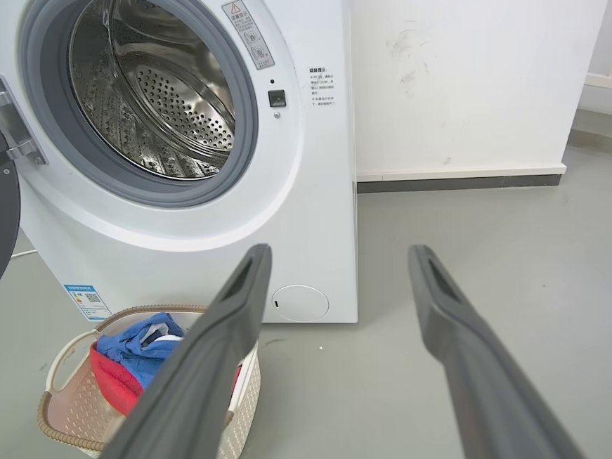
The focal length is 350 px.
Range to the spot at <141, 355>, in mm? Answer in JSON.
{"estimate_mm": 549}
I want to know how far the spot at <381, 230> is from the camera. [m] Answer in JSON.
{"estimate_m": 1.010}
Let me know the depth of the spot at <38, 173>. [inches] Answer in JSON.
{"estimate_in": 23.7}
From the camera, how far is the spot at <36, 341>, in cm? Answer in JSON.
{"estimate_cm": 82.7}
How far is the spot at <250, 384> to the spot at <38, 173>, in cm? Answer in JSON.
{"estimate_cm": 49.2}
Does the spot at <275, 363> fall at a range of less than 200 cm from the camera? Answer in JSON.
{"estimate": true}
